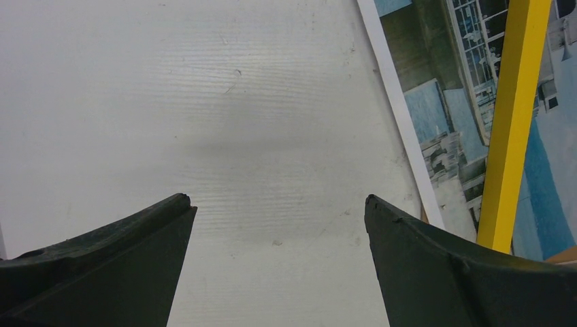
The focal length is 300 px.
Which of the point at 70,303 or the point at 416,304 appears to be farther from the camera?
the point at 416,304

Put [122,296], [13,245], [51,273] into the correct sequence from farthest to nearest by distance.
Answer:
[13,245] → [122,296] → [51,273]

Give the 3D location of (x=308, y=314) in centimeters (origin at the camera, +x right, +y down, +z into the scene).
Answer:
(2.2, 14.8, 29.5)

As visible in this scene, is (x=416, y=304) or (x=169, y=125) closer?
(x=416, y=304)

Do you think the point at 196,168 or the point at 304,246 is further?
the point at 304,246

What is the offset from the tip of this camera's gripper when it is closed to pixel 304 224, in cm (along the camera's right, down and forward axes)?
(2.1, 3.6, 12.2)

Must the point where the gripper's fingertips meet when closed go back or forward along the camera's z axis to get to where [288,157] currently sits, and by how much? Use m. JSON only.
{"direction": "forward", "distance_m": 0.106}

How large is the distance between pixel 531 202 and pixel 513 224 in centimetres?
4.2

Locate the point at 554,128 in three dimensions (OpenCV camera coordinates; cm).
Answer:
(26.5, -3.8, 28.8)

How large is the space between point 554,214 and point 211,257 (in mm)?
358

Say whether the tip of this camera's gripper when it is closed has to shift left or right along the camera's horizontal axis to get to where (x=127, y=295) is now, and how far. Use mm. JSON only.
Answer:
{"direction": "left", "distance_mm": 44}

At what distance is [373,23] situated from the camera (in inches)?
9.44

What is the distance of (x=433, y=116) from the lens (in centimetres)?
26.5

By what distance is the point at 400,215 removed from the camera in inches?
4.29

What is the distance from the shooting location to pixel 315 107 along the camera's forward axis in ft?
0.82

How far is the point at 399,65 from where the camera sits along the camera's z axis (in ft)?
0.82

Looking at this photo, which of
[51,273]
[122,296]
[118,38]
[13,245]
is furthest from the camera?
[13,245]

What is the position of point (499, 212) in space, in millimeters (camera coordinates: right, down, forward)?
(204, 43, 279)

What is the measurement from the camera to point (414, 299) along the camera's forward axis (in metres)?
0.09

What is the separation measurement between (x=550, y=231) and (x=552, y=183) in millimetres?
54

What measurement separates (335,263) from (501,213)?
166 millimetres

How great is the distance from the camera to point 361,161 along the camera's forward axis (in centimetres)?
26.5

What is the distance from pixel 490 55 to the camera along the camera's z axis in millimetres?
260

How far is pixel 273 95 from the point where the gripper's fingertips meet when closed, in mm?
120

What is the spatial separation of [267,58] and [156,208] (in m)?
0.16

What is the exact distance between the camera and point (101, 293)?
78mm

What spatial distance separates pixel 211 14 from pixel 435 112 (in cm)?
20.8
